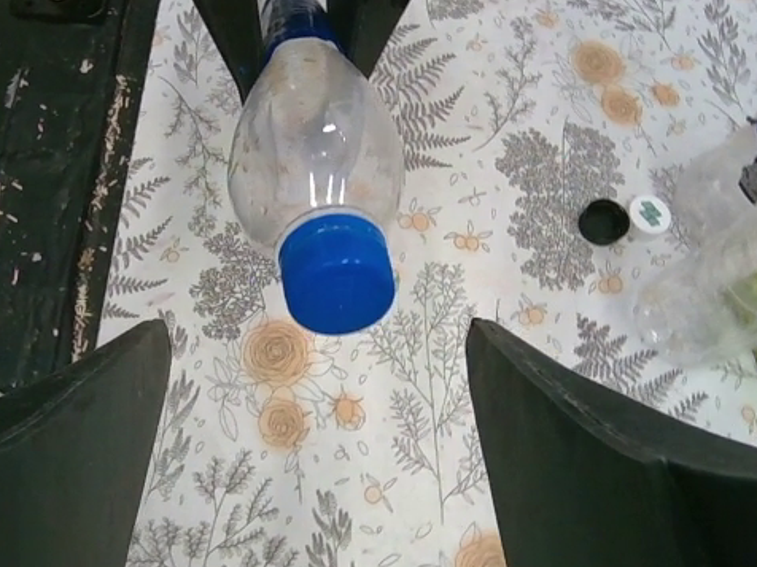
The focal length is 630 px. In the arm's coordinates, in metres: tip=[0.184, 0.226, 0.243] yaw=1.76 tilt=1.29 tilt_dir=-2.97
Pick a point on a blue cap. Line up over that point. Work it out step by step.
Blue cap: pixel (339, 283)
Spot straight below the gripper: (293, 448)
Offset right in the image ~ 0.006 m
Offset up in the image ~ 0.015 m
Image right, in the arm's axes = (cos(yaw), sin(yaw)) = (cos(1.76), sin(1.76)) = (-0.188, 0.982)
Image up, in the arm's axes = (-sin(yaw), cos(yaw)) = (-0.982, -0.188)
Move = offset right * image right + offset up * image up = 0.006 * (-0.188, 0.982) + 0.015 * (-0.982, -0.188) = (-0.016, 0.003) m
Target = tip + move = (0.184, 0.226) + (-0.016, 0.003) = (0.168, 0.229) m
Length of the move = sqrt((-0.016)**2 + 0.003**2) = 0.016 m
Lined up before moving (within 0.02 m)? 0.016 < 0.02, so yes
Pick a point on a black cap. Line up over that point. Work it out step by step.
Black cap: pixel (603, 223)
Spot straight below the gripper: (293, 448)
Offset right in the image ~ 0.203 m
Offset up in the image ~ 0.147 m
Image right, in the arm's axes = (cos(yaw), sin(yaw)) = (cos(1.76), sin(1.76)) = (-0.188, 0.982)
Image up, in the arm's axes = (-sin(yaw), cos(yaw)) = (-0.982, -0.188)
Move = offset right * image right + offset up * image up = 0.203 * (-0.188, 0.982) + 0.147 * (-0.982, -0.188) = (-0.183, 0.172) m
Target = tip + move = (0.184, 0.226) + (-0.183, 0.172) = (0.001, 0.398) m
Length of the move = sqrt((-0.183)**2 + 0.172**2) = 0.251 m
Lined up before moving (within 0.02 m)? 0.251 >= 0.02, so no
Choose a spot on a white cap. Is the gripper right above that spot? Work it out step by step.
White cap: pixel (649, 215)
Spot straight below the gripper: (293, 448)
Offset right in the image ~ 0.231 m
Offset up in the image ~ 0.149 m
Image right, in the arm's axes = (cos(yaw), sin(yaw)) = (cos(1.76), sin(1.76)) = (-0.188, 0.982)
Image up, in the arm's axes = (-sin(yaw), cos(yaw)) = (-0.982, -0.188)
Move = offset right * image right + offset up * image up = 0.231 * (-0.188, 0.982) + 0.149 * (-0.982, -0.188) = (-0.190, 0.199) m
Target = tip + move = (0.184, 0.226) + (-0.190, 0.199) = (-0.006, 0.425) m
Length of the move = sqrt((-0.190)**2 + 0.199**2) = 0.275 m
Lined up (within 0.02 m)? 0.275 >= 0.02, so no
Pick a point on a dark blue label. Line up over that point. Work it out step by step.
Dark blue label: pixel (293, 10)
Spot straight below the gripper: (293, 448)
Offset right in the image ~ -0.009 m
Offset up in the image ~ 0.142 m
Image right, in the arm's axes = (cos(yaw), sin(yaw)) = (cos(1.76), sin(1.76)) = (-0.188, 0.982)
Image up, in the arm's axes = (-sin(yaw), cos(yaw)) = (-0.982, -0.188)
Move = offset right * image right + offset up * image up = -0.009 * (-0.188, 0.982) + 0.142 * (-0.982, -0.188) = (-0.138, -0.036) m
Target = tip + move = (0.184, 0.226) + (-0.138, -0.036) = (0.046, 0.190) m
Length of the move = sqrt((-0.138)**2 + (-0.036)**2) = 0.143 m
Lined up before moving (within 0.02 m)? 0.143 >= 0.02, so no
